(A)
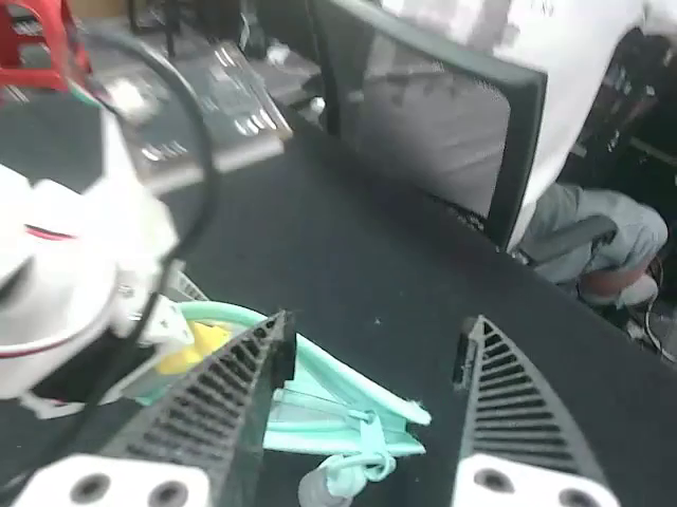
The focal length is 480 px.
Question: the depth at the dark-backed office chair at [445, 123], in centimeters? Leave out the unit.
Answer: 63.2

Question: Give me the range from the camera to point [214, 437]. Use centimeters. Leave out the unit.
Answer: 8.6

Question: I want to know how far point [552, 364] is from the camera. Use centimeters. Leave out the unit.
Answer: 44.0

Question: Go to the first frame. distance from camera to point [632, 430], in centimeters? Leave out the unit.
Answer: 40.4

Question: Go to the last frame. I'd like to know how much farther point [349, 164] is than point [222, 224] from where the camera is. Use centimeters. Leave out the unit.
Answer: 10.8

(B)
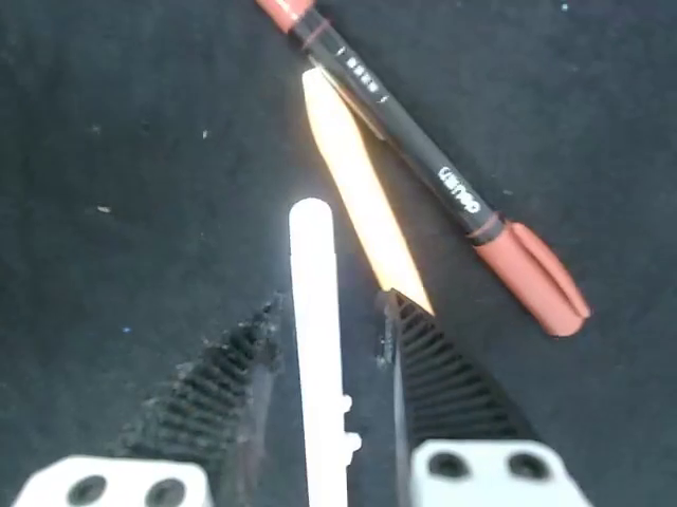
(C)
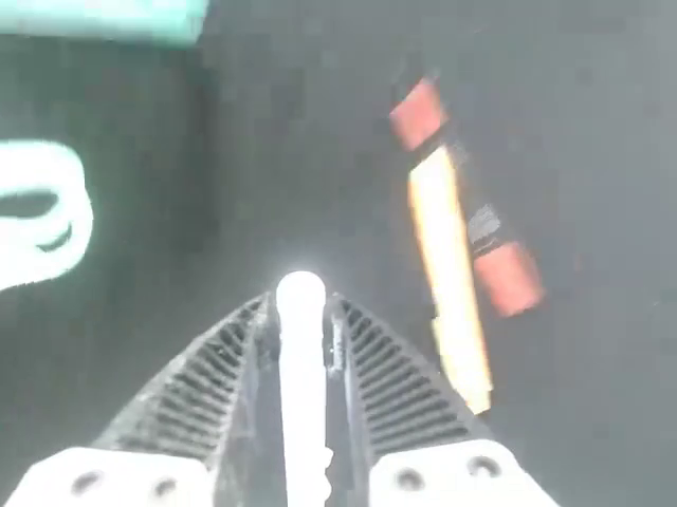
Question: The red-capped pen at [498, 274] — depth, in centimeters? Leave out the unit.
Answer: 30.4

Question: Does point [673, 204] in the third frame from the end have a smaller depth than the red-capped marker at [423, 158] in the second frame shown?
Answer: no

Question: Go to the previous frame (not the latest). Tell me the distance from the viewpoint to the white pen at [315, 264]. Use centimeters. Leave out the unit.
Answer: 12.3

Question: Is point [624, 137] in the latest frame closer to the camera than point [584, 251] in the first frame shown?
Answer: yes

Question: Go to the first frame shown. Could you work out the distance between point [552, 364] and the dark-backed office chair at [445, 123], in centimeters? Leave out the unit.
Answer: 33.7

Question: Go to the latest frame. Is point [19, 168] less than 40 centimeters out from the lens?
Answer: yes

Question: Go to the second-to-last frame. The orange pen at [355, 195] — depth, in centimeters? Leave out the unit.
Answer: 12.9

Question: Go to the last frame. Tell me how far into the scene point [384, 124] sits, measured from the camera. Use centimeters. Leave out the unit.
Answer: 29.7

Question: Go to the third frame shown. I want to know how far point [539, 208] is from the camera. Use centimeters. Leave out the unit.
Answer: 32.2

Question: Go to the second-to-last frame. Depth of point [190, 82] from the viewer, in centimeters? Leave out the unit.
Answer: 12.3

